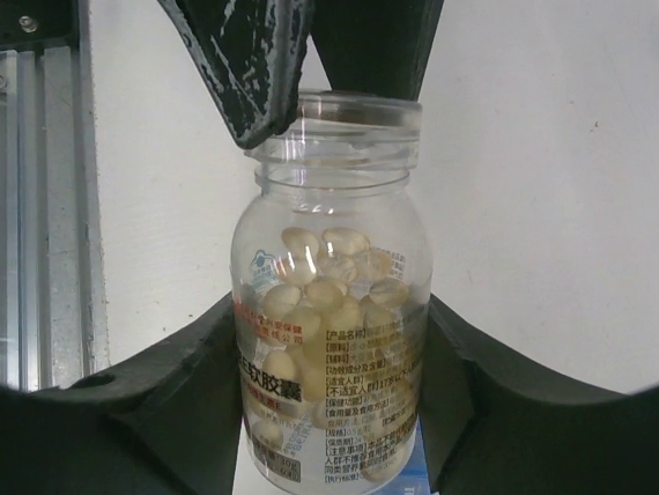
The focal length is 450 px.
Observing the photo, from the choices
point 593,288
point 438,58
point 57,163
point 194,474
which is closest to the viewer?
point 194,474

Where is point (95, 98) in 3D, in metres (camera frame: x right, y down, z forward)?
(-0.193, -0.122, 0.370)

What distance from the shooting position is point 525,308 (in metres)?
0.330

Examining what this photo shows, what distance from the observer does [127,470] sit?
0.062m

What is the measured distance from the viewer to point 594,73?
38.4 centimetres

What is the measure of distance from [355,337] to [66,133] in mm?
364

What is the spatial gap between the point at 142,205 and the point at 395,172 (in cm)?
29.6

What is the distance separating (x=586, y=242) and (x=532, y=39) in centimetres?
18.8

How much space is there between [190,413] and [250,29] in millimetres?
69

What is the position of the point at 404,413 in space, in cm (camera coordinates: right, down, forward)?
(1.9, 4.1, 11.2)

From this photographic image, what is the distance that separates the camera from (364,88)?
11.1 cm

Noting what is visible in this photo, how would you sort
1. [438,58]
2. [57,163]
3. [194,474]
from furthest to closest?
[438,58]
[57,163]
[194,474]

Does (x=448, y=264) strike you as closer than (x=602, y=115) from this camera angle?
Yes

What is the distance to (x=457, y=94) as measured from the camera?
37.6 centimetres

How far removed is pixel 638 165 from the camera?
1.187 feet

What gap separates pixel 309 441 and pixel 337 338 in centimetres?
2.8

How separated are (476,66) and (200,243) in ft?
0.904

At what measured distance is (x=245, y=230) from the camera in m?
0.105

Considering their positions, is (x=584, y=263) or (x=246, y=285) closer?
(x=246, y=285)

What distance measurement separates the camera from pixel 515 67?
1.261 feet

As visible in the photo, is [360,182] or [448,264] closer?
[360,182]

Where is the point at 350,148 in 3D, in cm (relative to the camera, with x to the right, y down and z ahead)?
(0.4, -2.0, 8.9)

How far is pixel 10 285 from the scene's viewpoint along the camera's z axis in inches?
13.08
